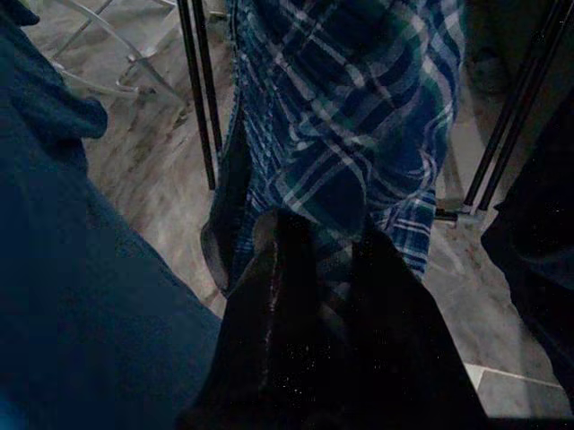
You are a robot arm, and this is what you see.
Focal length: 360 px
<question>The spot at pixel (x=354, y=124) — depth in centimetres?</question>
<answer>6.7 centimetres</answer>
<question>Need to know if the spot at pixel (x=160, y=204) is further from the camera than the spot at pixel (x=510, y=352). (Y/N)</question>
<answer>Y</answer>
<question>How much more distant from the viewpoint is the spot at pixel (x=495, y=313) than the spot at pixel (x=330, y=25) in centimetres?</question>
<answer>65.4 centimetres</answer>
